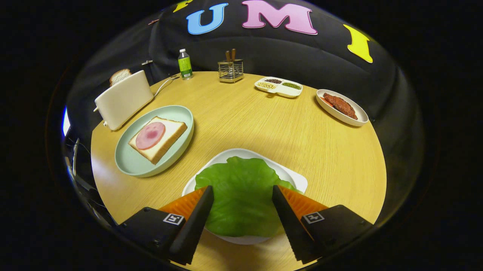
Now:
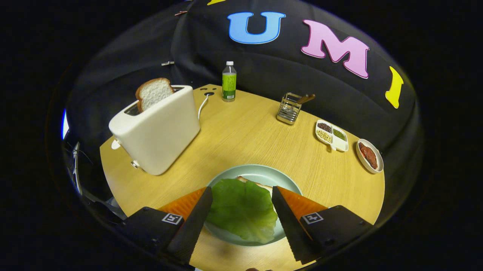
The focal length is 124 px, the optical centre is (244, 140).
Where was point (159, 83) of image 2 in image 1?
[122, 72]
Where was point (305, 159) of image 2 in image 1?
[230, 104]
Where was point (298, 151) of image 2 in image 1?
[226, 99]
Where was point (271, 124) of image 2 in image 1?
[211, 86]
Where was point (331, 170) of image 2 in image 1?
[265, 112]
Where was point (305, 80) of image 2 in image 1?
[253, 48]
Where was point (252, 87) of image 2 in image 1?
[211, 67]
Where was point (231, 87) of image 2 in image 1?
[186, 67]
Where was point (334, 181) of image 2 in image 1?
[267, 121]
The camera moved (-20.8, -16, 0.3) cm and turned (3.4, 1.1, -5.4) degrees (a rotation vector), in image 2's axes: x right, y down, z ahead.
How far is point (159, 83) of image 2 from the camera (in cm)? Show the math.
In image 1: (122, 72)
Lens distortion: too large to triangulate
Depth ≈ 18.9 cm
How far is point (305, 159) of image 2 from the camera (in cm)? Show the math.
In image 1: (230, 104)
Lens distortion: too large to triangulate
Depth ≈ 31.9 cm
